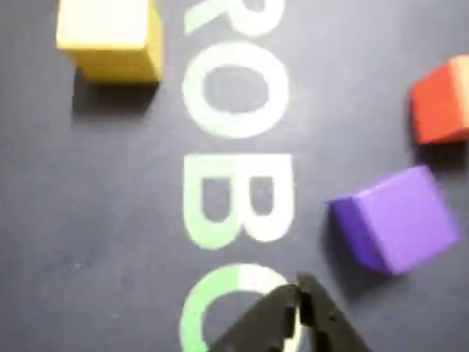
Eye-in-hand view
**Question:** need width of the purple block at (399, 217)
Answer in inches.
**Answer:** For the purple block at (399, 217), the width is 1.4 inches.

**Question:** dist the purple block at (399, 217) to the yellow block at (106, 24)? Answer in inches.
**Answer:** Going straight from the purple block at (399, 217) to the yellow block at (106, 24) covers 4.0 inches.

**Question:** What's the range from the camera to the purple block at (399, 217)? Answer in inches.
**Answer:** From the viewpoint of this photo, the purple block at (399, 217) is 3.8 inches away.

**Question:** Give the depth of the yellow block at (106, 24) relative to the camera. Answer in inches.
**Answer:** Measured from the camera, the yellow block at (106, 24) is 3.4 inches away.

